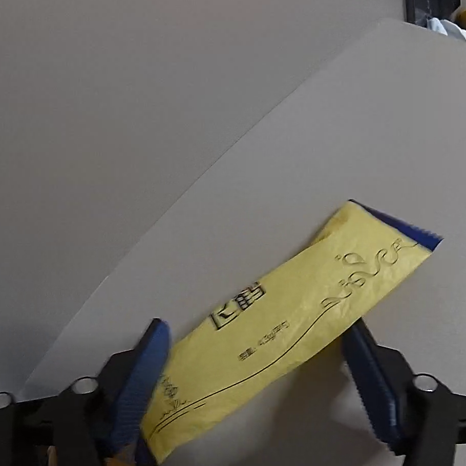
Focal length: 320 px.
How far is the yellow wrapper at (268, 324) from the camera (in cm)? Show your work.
Real size: about 3.5 cm
Endpoints: (241, 291), (300, 364)
Size in the image = sqrt((300 - 241)^2 + (364 - 291)^2) = 94 px
Depth = focal length * real size / size in the image = 320 * 3.5 / 94 = 11.9 cm
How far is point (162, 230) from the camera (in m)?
0.182
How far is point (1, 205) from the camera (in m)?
0.108
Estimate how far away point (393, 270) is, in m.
0.117
